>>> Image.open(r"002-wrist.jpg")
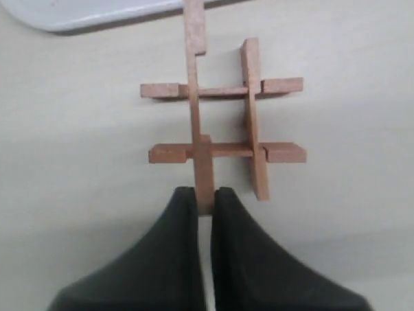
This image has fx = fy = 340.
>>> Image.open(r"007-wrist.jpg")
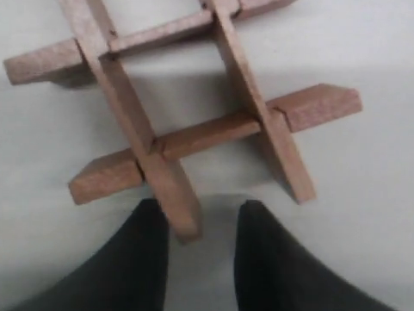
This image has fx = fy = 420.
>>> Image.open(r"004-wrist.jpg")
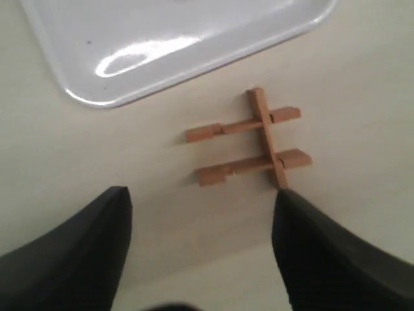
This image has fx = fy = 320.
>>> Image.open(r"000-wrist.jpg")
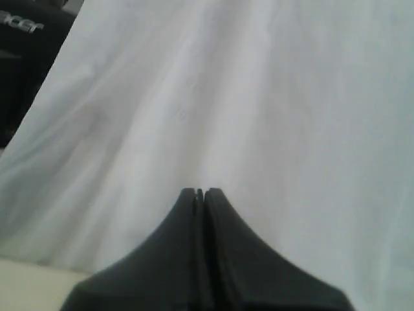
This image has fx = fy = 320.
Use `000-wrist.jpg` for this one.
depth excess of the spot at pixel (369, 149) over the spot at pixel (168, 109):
10.0 cm.
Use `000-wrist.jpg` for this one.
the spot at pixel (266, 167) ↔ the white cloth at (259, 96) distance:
15.3 cm.
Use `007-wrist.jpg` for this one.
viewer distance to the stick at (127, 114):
10.0 cm.
